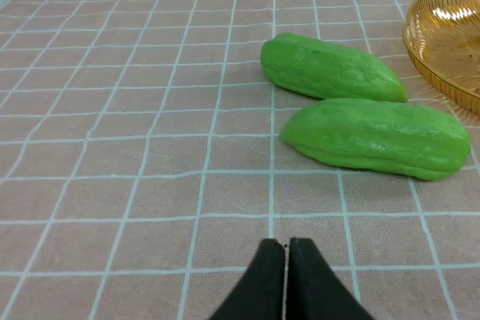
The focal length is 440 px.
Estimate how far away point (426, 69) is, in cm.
36.5
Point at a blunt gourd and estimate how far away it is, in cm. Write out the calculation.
Location: (323, 69)
Edges: (260, 55), (404, 89)
Size in pixels = √((404 - 260)² + (89 - 55)²) = 148 px
Actual size ≈ 12.3 cm
Distance = focal length · actual size / size in pixels = 440 · 12.3 / 148 = 36.6 cm
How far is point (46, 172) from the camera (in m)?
0.316
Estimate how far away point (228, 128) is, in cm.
34.7
